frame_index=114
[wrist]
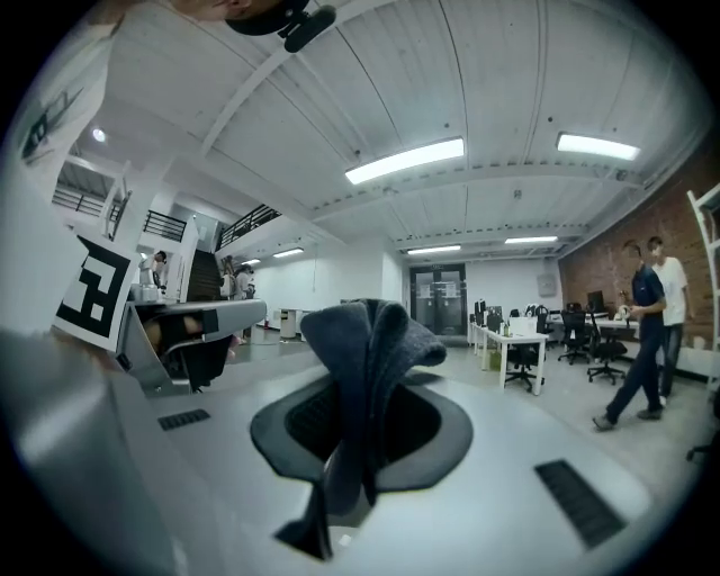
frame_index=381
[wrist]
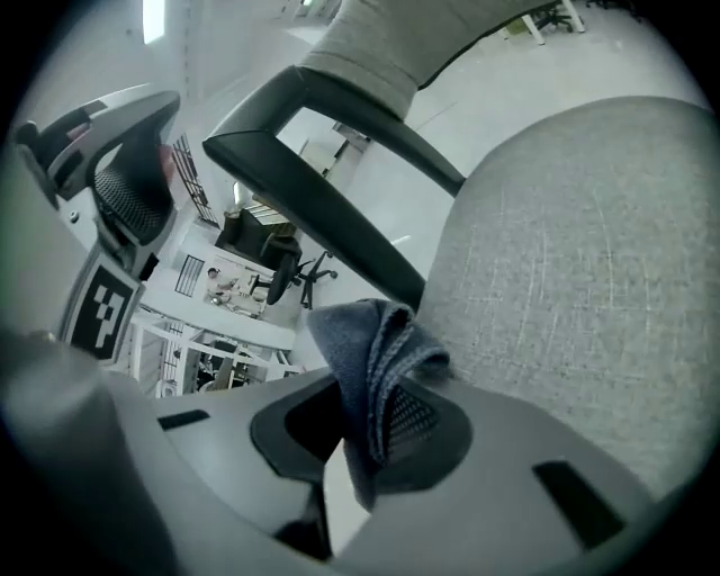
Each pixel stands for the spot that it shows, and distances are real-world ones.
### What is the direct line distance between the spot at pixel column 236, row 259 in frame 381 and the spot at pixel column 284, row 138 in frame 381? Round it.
Approx. 3.0 m.

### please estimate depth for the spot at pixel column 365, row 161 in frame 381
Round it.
Approx. 2.4 m.

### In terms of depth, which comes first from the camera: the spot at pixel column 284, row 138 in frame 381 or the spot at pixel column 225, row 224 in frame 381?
The spot at pixel column 225, row 224 in frame 381.

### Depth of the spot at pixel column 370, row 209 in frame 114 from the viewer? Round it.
Approx. 3.0 m.

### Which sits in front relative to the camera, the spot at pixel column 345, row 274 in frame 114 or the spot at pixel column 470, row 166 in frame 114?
The spot at pixel column 470, row 166 in frame 114.

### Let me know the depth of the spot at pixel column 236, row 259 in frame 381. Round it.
Approx. 3.3 m.

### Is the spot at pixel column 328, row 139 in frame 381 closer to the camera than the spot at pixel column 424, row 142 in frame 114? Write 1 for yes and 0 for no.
0

